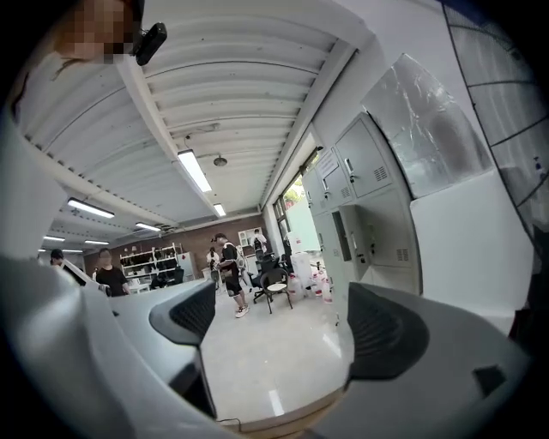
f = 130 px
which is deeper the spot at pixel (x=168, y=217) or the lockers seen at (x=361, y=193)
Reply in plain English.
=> The spot at pixel (x=168, y=217), by depth.
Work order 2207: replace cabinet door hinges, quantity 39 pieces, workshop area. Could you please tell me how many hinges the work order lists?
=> 39 pieces.
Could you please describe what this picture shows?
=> It is a wide, fisheye view of a bright indoor workspace with a corrugated white ceiling, grey metal cabinets on the right, several people in the background, and the dark-tipped jaws of a gripper in the foreground.
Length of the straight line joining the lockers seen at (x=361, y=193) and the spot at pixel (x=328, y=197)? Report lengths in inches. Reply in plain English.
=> ~13.2 in
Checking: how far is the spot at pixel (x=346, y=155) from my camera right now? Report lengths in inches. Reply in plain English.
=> 29.5 in.
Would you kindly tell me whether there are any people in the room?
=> Yes, there are.
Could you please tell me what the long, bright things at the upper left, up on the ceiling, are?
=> They are ceiling lights.
